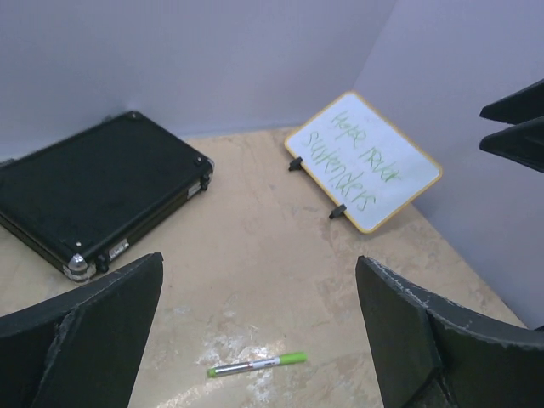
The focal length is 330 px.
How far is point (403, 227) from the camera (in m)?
0.762
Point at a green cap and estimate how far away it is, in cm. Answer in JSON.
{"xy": [293, 357], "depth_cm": 48.2}
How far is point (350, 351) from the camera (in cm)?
52.1
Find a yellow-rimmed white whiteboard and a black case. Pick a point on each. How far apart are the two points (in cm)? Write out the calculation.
Yellow-rimmed white whiteboard: at (367, 166), depth ≈ 71.8 cm
Black case: at (86, 195), depth ≈ 48.2 cm
Difference in the image plane ≈ 48.1 cm
Depth difference = 71.8 - 48.2 = 23.6 cm
Total distance = √(difference in the image plane² + depth difference²) = √(48.1² + 23.6²) = 53.6 cm
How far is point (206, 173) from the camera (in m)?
0.599
